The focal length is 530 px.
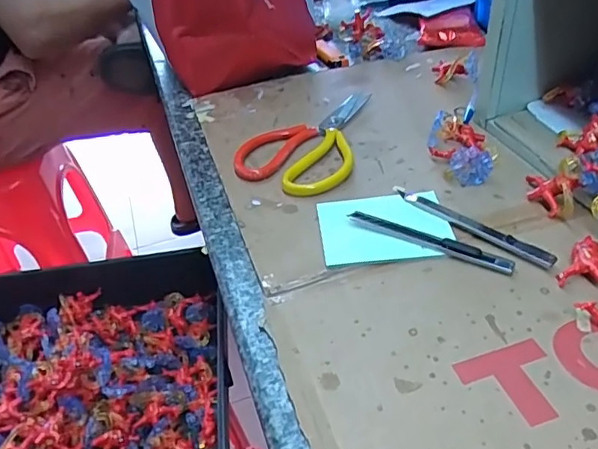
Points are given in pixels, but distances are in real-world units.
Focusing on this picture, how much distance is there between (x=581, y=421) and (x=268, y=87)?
1.609 ft

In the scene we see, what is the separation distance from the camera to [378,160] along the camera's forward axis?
503 mm

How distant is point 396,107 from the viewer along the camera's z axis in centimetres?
58.1

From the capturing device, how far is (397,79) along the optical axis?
63.3 centimetres

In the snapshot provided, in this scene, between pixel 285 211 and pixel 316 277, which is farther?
pixel 285 211

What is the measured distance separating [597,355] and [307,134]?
1.061 feet

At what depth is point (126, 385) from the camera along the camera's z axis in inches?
22.69

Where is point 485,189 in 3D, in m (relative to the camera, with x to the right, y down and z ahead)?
(0.161, -0.030, 0.455)

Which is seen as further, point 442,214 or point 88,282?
point 88,282

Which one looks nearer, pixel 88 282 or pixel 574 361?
pixel 574 361

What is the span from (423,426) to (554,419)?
0.072 meters

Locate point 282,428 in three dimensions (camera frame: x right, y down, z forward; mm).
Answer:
(-9, 117, 304)

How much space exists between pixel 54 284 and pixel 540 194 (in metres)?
0.568

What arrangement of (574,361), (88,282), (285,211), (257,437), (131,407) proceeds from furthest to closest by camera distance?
(257,437) > (88,282) > (131,407) > (285,211) > (574,361)

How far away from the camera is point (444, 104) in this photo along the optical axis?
58.6 centimetres

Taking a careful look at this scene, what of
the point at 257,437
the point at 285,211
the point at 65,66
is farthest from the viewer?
the point at 257,437

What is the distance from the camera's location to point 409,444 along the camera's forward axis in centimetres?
28.4

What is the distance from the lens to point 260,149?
0.533 meters

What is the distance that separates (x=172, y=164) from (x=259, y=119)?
0.760 m

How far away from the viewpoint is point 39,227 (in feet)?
3.708

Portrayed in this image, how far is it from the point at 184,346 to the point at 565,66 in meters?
0.512

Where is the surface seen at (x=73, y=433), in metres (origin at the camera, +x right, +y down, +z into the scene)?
(-0.229, 0.213, 0.541)

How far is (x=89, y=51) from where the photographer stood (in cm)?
103.3
